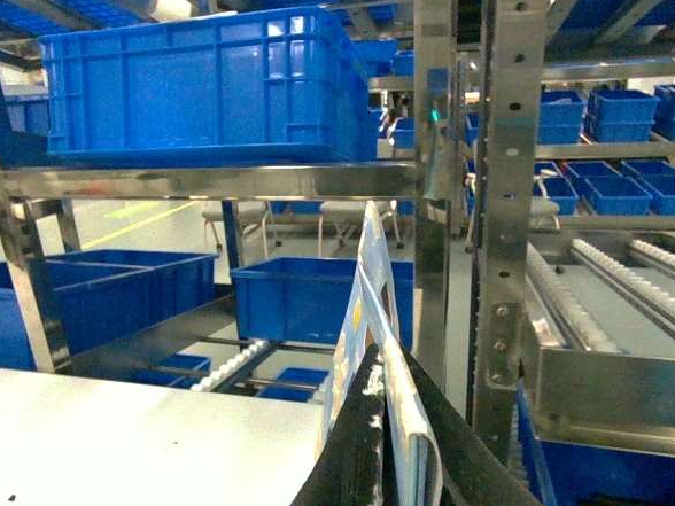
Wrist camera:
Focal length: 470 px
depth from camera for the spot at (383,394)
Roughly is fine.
0.08 metres
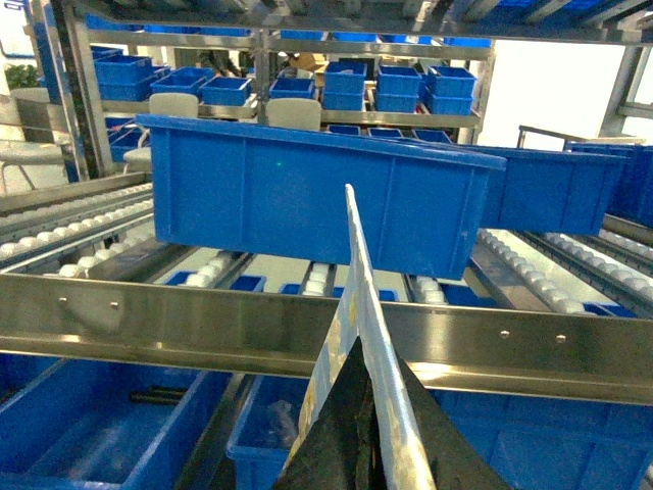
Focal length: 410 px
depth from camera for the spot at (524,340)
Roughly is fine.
0.43 metres
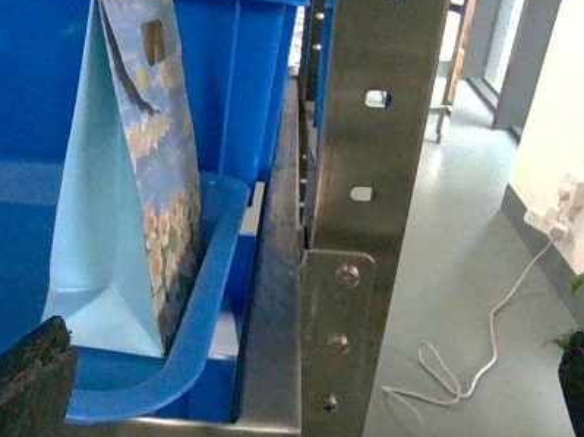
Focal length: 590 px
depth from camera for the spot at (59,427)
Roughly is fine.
0.09 metres
